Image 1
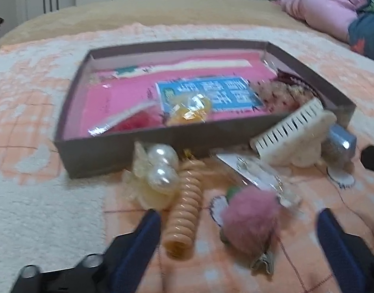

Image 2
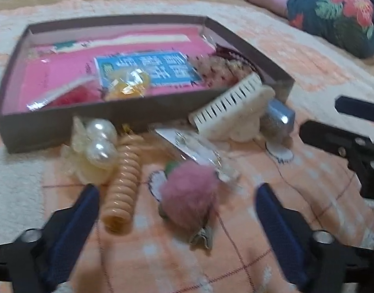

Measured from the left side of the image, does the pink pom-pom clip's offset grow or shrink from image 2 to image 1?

grow

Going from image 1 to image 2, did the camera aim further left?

no

